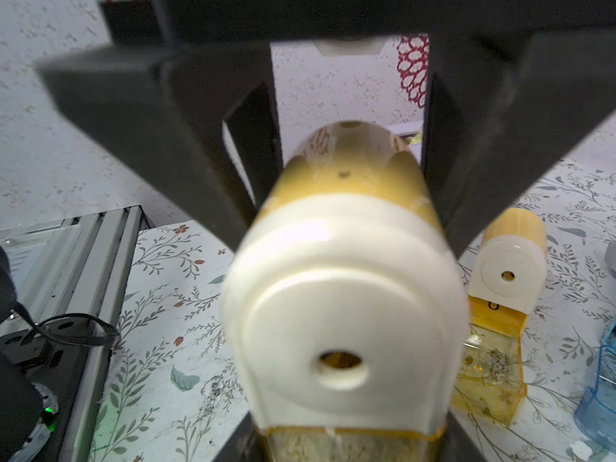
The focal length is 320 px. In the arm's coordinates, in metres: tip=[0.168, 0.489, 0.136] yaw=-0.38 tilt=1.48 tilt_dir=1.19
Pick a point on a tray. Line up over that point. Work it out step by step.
Tray: at (316, 454)
Where the gripper would land: (350, 429)
Offset right in the picture ≈ -0.008 m
Offset up in the picture ≈ -0.013 m
Picture right, in the arm's axes = (cos(yaw), sin(yaw)) = (cos(-0.38), sin(-0.38)) = (0.929, -0.371)
Picture up, in the arm's axes = (-sin(yaw), cos(yaw)) = (0.371, 0.929)
Move = offset right × picture right + offset up × picture up = -0.008 × (0.929, -0.371) + (-0.013) × (0.371, 0.929) = (-0.012, -0.009) m
Target = tip + move = (0.168, 0.489) + (-0.012, -0.009) = (0.156, 0.480) m
Length of the move = √((-0.012)² + (-0.009)²) = 0.015 m
Lined up already (within 0.02 m)? 0.015 < 0.02, so yes
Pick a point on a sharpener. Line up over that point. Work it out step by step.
Sharpener: at (343, 313)
Where the gripper would land: (350, 429)
Offset right in the picture ≈ 0.001 m
Offset up in the picture ≈ -0.017 m, ignoring height (the point only appears above the landing spot because of the viewpoint)
Picture right, in the arm's axes = (cos(yaw), sin(yaw)) = (cos(-0.38), sin(-0.38)) = (0.929, -0.371)
Picture up, in the arm's axes = (-sin(yaw), cos(yaw)) = (0.371, 0.929)
Move = offset right × picture right + offset up × picture up = 0.001 × (0.929, -0.371) + (-0.017) × (0.371, 0.929) = (-0.005, -0.016) m
Target = tip + move = (0.168, 0.489) + (-0.005, -0.016) = (0.163, 0.473) m
Length of the move = √((-0.005)² + (-0.016)²) = 0.017 m
Lined up already (within 0.02 m)? 0.017 < 0.02, so yes
